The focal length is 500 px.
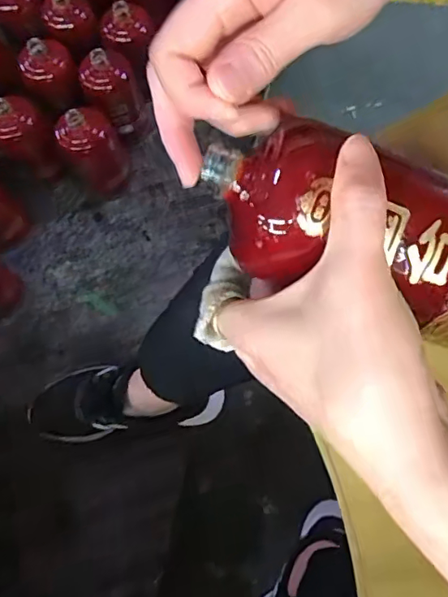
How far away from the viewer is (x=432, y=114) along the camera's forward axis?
311 millimetres

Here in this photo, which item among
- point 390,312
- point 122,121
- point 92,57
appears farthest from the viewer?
point 122,121

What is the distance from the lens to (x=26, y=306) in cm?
81.6

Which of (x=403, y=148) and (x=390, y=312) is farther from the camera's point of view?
(x=403, y=148)

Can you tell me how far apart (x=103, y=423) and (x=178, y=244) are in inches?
11.60

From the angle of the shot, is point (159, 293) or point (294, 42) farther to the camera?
point (159, 293)

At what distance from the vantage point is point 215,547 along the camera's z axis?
0.82 m

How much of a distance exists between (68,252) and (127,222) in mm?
105

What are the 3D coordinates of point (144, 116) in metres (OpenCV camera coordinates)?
(-0.133, -0.306, 0.823)

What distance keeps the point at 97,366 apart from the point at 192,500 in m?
0.25

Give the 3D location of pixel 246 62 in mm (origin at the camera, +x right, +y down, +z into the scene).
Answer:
(9, -98, 199)

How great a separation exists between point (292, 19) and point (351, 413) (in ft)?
0.51

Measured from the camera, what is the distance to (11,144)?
2.623ft

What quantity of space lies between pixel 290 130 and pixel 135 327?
0.61m

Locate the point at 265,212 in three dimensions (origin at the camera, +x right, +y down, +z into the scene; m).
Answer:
(0.019, -0.040, 0.227)

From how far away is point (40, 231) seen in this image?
0.84m

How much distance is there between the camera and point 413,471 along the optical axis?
0.562ft

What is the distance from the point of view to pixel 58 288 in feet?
2.71

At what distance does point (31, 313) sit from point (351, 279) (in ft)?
2.35

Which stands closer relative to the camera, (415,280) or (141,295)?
(415,280)

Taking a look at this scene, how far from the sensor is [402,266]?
0.21 m

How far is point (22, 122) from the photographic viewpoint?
0.72 metres

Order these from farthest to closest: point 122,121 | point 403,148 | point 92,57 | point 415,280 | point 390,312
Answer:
point 122,121 > point 92,57 > point 403,148 > point 415,280 > point 390,312
